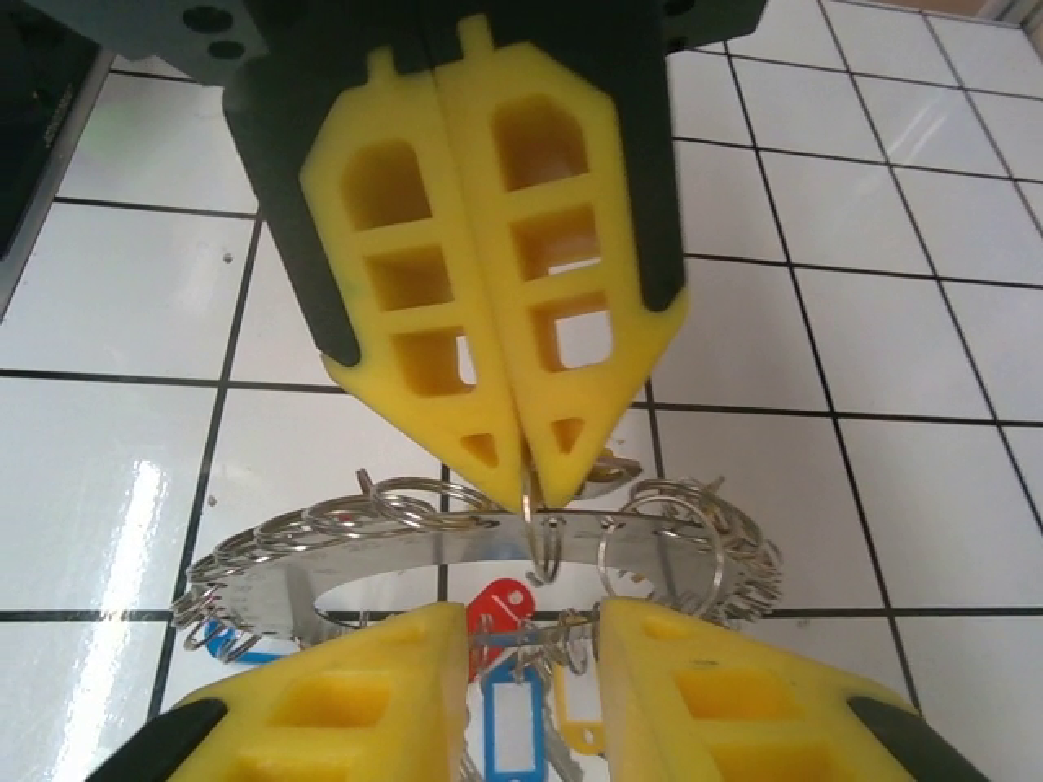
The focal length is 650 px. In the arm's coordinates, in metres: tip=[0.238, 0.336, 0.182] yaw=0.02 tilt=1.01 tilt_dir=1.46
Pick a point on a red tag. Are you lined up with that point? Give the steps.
Red tag: at (506, 601)
Going straight down, the gripper lands at: (441, 723)
Gap right in the image ≈ 0.024 m
Gap up in the image ≈ 0.045 m
Image right, in the arm's axes = (cos(yaw), sin(yaw)) = (cos(0.02), sin(0.02)) = (1.000, 0.020)
Image up, in the arm's axes = (-sin(yaw), cos(yaw)) = (-0.020, 1.000)
Move = gap right × image right + gap up × image up = 0.024 × (1.000, 0.020) + 0.045 × (-0.020, 1.000) = (0.023, 0.045) m
Goal = tip + move = (0.238, 0.336) + (0.023, 0.045) = (0.261, 0.381) m
Distance to move = √(0.023² + 0.045²) = 0.051 m
Lined up (within 0.02 m)? 0.051 ≥ 0.02, so no
